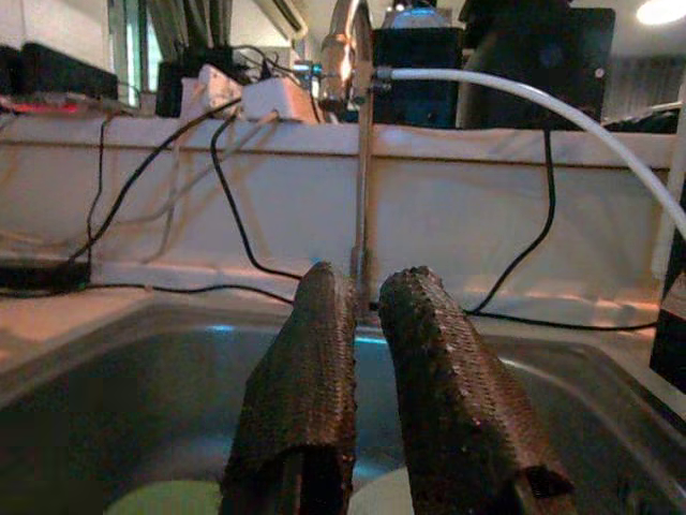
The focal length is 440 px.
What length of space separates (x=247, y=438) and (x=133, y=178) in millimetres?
521

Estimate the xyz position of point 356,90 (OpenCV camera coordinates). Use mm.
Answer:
(10, -115, 303)

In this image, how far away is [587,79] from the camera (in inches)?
20.13

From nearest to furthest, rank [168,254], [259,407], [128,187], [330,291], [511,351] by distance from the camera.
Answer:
[259,407] → [330,291] → [511,351] → [128,187] → [168,254]

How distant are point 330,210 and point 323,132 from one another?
0.095 metres

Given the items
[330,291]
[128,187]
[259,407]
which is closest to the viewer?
[259,407]

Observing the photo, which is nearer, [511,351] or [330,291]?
[330,291]

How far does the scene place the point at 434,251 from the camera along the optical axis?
53.6 centimetres

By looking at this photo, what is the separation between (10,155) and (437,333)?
740mm

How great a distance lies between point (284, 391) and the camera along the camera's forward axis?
0.062 m

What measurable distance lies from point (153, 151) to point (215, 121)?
84 mm

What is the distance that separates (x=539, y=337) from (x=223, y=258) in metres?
0.403

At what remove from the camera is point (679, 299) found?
0.379m

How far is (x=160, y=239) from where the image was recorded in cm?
59.1

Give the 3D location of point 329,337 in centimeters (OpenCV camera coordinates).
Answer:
(-0.2, 1.4, 7.2)

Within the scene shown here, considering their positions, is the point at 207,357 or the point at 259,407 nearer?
the point at 259,407

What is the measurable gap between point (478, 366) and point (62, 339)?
47.9 centimetres

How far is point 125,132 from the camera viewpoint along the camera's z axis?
0.561 m

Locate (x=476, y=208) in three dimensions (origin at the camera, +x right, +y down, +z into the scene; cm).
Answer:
(16.1, -5.4, 51.8)

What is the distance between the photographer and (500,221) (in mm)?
515

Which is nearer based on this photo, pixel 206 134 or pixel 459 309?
pixel 459 309

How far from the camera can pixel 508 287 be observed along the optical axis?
1.734 feet

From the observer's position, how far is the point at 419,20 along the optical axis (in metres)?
0.588
